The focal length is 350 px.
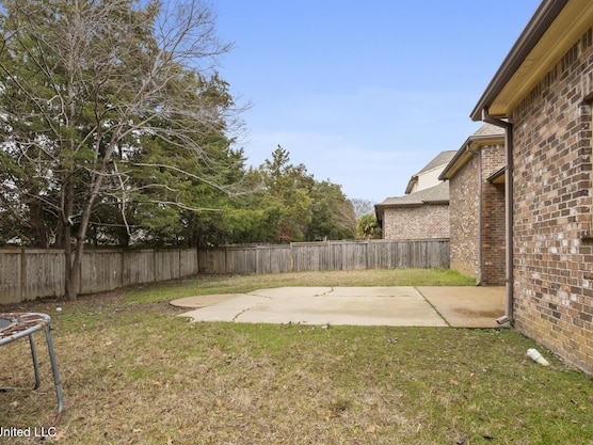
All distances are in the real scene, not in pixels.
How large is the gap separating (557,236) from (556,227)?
0.09m

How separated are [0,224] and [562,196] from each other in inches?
470

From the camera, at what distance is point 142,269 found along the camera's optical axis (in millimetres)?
12907

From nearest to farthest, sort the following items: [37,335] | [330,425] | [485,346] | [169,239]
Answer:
[330,425], [485,346], [37,335], [169,239]

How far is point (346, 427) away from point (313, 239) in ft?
109

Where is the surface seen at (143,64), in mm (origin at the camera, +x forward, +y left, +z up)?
(8680, 3768, 3890)

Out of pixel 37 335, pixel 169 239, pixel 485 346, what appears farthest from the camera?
pixel 169 239

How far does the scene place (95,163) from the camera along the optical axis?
8564mm

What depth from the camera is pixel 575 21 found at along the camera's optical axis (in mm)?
3007

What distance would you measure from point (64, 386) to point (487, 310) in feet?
19.4

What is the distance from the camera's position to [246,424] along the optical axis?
245 centimetres

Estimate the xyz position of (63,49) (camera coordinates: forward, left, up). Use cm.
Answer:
(784, 516, 383)

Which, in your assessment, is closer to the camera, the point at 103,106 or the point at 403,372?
the point at 403,372

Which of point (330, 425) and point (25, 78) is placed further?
point (25, 78)

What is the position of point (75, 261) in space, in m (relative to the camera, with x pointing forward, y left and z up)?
(9.11, 5.71, -1.02)

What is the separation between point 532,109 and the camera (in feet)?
13.6

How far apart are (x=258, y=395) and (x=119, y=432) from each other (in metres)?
1.02

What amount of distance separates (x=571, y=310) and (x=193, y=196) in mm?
11213

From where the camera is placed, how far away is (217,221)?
14.8 m

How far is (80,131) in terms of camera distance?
940cm

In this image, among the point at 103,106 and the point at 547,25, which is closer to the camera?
the point at 547,25

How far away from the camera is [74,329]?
5.55 meters

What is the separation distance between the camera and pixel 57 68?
336 inches
